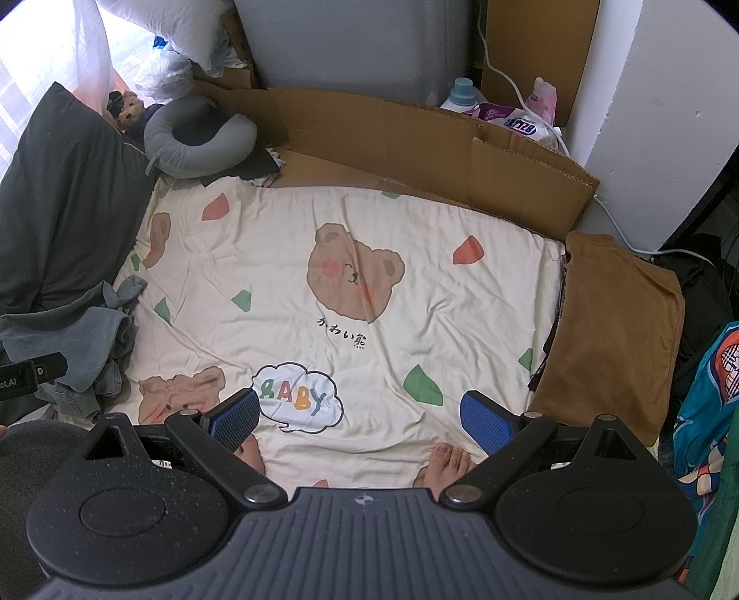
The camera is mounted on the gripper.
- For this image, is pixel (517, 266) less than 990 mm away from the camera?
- Yep
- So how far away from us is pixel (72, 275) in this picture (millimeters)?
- Approximately 573 mm
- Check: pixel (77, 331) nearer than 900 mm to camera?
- Yep
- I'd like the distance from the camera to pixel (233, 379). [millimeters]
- Approximately 587 mm
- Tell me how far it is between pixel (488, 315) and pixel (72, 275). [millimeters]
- Approximately 894 mm
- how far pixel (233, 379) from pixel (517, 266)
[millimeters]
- Approximately 561 mm
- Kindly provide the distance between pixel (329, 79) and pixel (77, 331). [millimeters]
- Approximately 755 mm
